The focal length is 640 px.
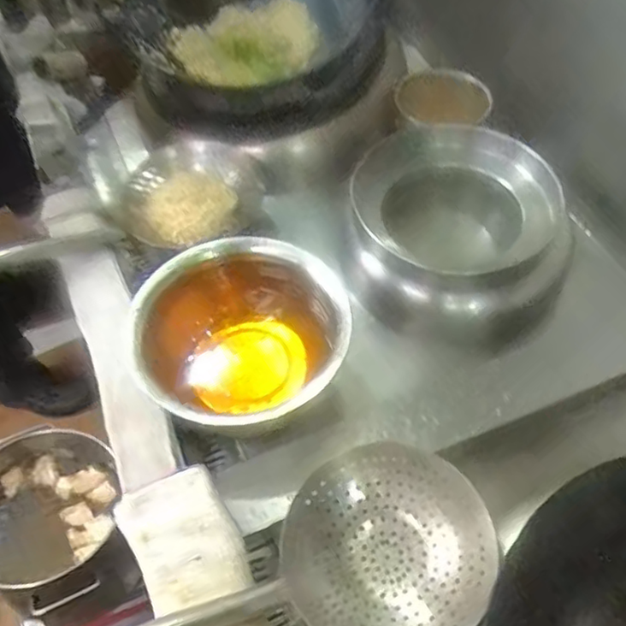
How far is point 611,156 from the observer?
1168 millimetres

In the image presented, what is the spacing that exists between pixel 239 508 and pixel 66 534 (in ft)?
1.369

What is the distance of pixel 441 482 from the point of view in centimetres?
77.7

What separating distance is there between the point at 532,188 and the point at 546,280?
0.487ft

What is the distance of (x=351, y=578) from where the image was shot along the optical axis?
0.758m

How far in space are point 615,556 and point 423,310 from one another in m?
0.475

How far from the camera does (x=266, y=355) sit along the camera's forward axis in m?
0.960

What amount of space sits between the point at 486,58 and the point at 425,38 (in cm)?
16.1

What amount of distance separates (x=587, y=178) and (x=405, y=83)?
0.393 meters

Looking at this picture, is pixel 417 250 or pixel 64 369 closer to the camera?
pixel 417 250

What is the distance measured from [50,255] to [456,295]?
2.216 feet

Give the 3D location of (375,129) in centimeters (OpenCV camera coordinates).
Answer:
(12.0, -35.1, 122.3)

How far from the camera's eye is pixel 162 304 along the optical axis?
91.9 cm

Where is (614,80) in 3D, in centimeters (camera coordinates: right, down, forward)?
(52.5, -40.4, 111.6)

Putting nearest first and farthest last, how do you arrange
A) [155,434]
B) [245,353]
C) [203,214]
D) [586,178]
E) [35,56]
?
1. [155,434]
2. [245,353]
3. [203,214]
4. [586,178]
5. [35,56]

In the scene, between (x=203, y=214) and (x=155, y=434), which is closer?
(x=155, y=434)

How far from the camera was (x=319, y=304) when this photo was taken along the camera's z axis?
2.984 feet

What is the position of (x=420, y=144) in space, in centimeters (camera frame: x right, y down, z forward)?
(17.3, -27.3, 103.2)

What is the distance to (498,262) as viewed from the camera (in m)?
0.960

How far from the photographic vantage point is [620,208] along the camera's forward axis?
117.4 cm

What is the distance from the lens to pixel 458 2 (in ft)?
4.379

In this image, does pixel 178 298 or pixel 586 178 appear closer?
pixel 178 298

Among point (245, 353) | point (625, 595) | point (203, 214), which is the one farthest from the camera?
point (203, 214)
